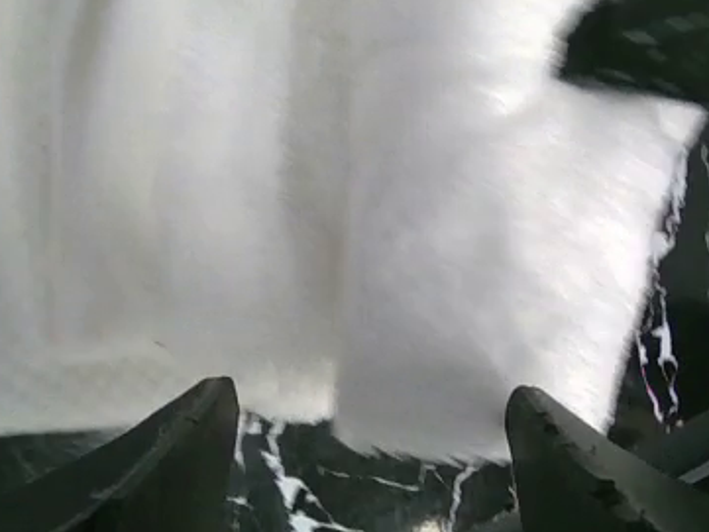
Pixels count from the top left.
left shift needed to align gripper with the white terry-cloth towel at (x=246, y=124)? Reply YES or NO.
YES

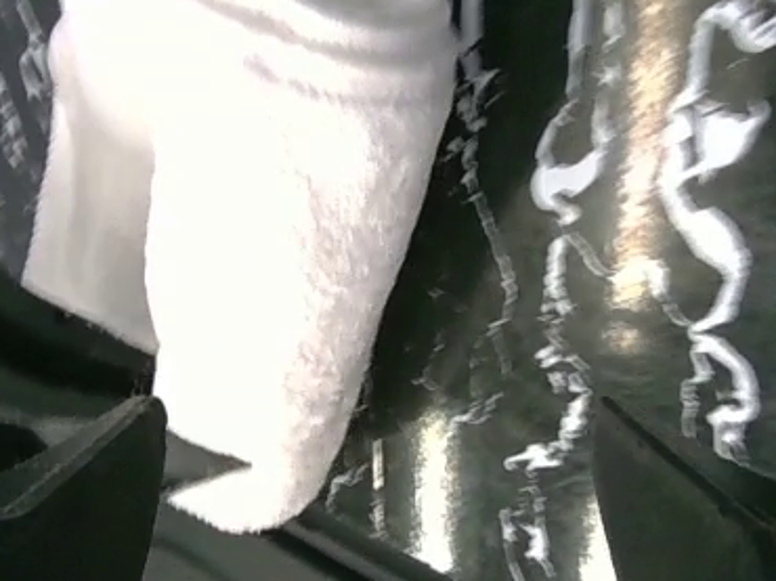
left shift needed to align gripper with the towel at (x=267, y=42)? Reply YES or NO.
YES

